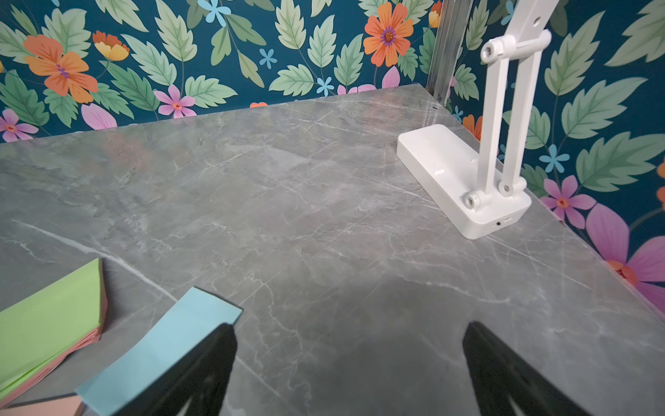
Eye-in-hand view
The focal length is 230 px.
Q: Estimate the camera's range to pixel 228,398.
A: Estimated at 147 millimetres.
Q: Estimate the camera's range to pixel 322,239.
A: Estimated at 224 millimetres.
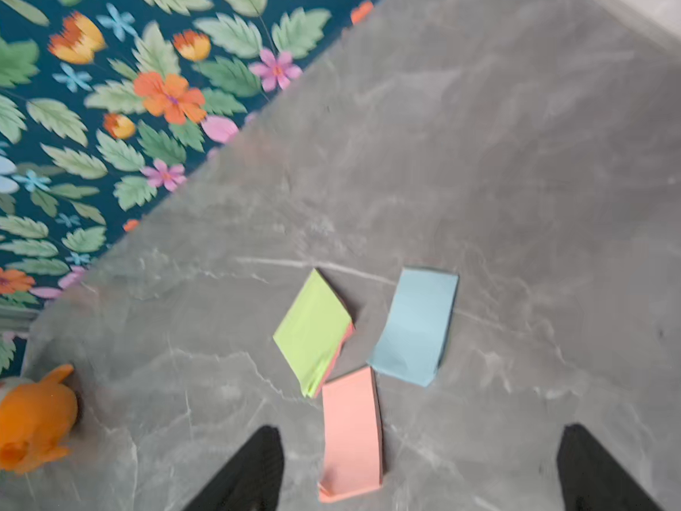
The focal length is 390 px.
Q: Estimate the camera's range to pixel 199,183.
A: Estimated at 606 millimetres.
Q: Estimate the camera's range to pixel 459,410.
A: Estimated at 260 millimetres.
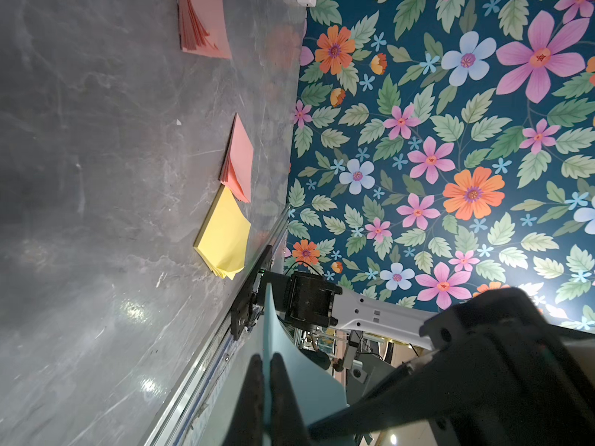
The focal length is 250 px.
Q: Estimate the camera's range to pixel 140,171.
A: Estimated at 146 millimetres.
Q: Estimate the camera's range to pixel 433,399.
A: Estimated at 88 millimetres.
